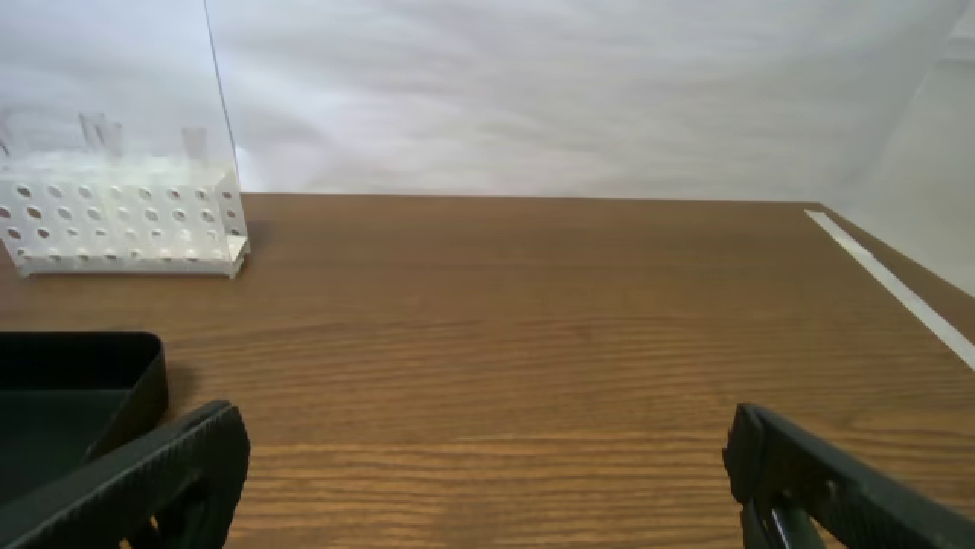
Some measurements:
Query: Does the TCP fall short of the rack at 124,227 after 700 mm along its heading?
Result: nope
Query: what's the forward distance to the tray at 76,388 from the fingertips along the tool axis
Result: 17.0 cm
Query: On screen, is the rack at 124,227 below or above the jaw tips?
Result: above
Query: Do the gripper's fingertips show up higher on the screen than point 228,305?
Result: nope
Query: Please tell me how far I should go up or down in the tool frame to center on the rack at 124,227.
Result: down: 8.6 cm
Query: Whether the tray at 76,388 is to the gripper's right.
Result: nope
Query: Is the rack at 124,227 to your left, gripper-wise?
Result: yep
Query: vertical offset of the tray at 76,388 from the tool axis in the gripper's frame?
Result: down: 14.0 cm
